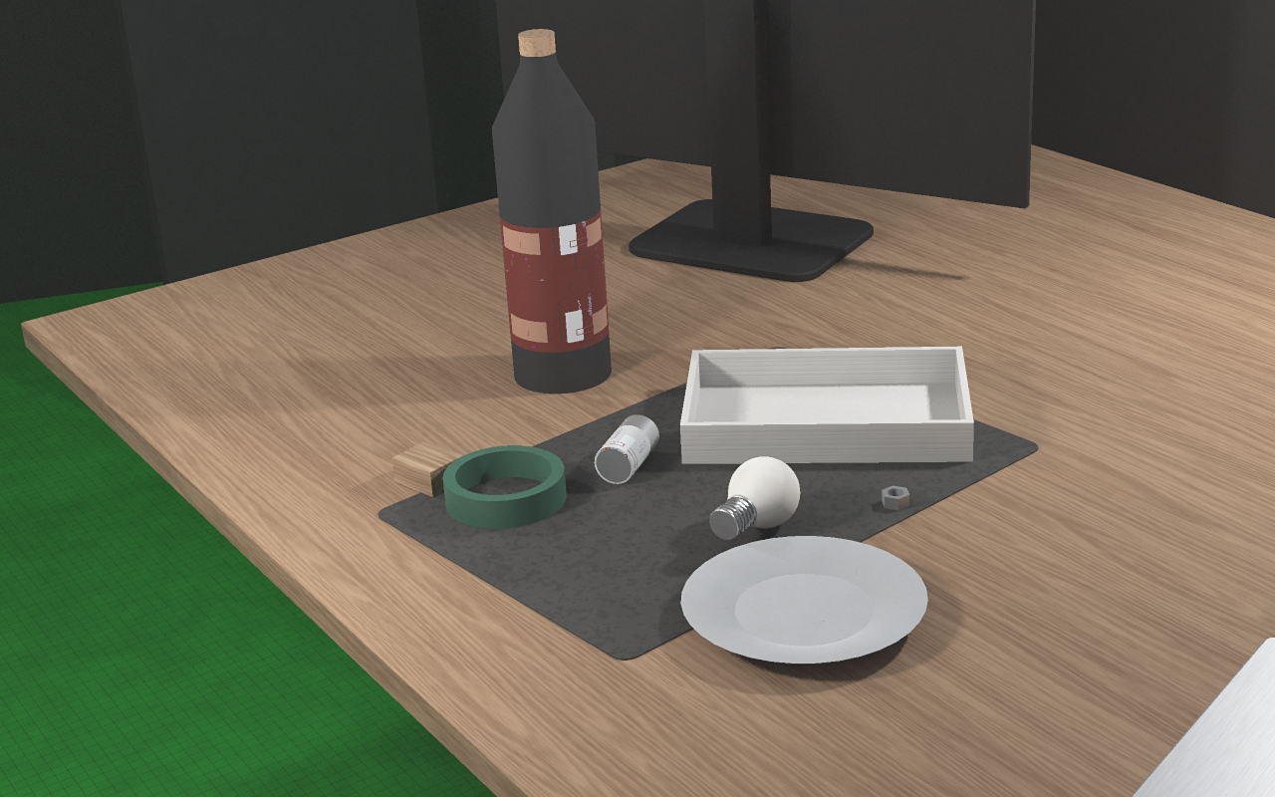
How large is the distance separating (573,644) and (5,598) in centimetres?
176.2

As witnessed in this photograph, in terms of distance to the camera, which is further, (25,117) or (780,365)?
(25,117)

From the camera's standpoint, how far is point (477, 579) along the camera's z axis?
139.1 cm

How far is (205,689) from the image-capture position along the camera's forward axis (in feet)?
8.409

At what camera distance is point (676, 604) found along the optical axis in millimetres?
1341

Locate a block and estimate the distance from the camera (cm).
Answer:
(423, 467), 150.8 cm

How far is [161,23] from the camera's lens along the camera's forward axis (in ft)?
9.639

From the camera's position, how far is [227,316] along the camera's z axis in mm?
1889

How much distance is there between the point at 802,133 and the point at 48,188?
2379 mm

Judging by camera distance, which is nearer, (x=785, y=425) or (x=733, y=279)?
(x=785, y=425)

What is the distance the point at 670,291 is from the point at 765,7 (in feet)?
0.964

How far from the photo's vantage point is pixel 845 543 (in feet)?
4.523

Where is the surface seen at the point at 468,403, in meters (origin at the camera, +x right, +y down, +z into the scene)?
(-0.148, 0.005, 1.669)

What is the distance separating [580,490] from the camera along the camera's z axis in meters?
1.506

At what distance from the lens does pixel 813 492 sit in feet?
4.861

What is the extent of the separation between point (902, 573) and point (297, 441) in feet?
1.836

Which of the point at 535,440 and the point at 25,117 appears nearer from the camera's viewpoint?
the point at 535,440

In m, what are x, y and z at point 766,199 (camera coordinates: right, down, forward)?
(0.132, -0.203, 1.947)
